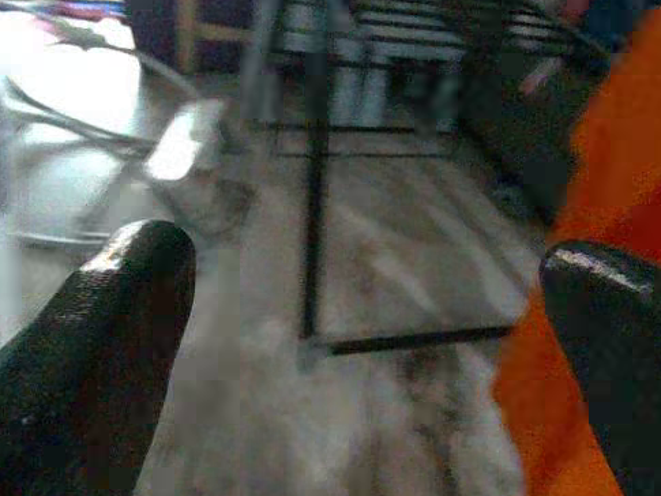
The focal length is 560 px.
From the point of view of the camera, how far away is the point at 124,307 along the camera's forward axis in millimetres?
73

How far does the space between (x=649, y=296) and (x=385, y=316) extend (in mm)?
1069

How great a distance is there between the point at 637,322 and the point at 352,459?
886 millimetres

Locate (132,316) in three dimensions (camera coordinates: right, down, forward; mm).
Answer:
(-26, 9, 74)

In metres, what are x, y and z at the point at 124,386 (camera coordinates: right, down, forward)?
(-0.027, 0.018, 0.073)

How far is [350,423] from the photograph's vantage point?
3.100 ft

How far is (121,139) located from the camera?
1.37 metres

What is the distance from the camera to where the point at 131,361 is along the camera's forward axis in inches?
2.94

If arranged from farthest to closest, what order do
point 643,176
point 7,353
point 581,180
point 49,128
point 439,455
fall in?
point 49,128 > point 439,455 > point 581,180 > point 643,176 > point 7,353

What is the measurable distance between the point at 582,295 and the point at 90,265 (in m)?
0.08

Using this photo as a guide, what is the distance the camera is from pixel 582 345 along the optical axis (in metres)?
0.09

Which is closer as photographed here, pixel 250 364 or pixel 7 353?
pixel 7 353

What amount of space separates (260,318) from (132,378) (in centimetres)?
100.6

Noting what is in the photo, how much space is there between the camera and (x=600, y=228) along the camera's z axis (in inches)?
17.96

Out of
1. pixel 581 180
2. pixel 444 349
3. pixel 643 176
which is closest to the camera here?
pixel 643 176

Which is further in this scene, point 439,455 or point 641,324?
point 439,455

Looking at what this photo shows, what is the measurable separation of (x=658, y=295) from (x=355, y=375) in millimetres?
964

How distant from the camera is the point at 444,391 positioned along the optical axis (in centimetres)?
103.0

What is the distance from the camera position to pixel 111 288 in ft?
0.24

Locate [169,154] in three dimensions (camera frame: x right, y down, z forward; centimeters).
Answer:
(-32.0, -18.6, 109.4)

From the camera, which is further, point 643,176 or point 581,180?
point 581,180

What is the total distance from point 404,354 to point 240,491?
39.8 centimetres

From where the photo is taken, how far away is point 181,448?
2.819 feet
